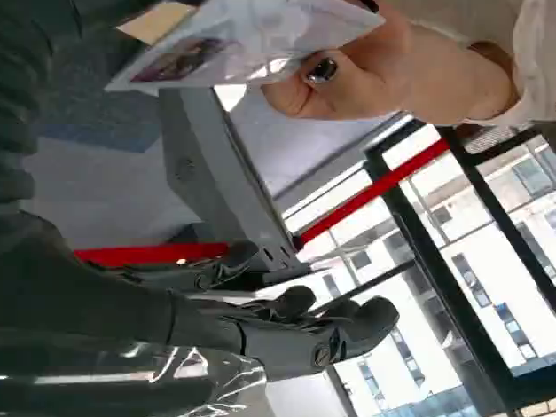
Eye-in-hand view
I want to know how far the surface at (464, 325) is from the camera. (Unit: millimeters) 2906 millimeters
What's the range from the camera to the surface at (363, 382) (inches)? 142.6 inches
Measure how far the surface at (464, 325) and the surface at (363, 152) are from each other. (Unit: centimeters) 170.2 centimeters
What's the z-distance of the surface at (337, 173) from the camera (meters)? 3.562 meters
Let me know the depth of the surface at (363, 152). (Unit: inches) 139.6 inches
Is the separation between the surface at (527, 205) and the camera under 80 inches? no
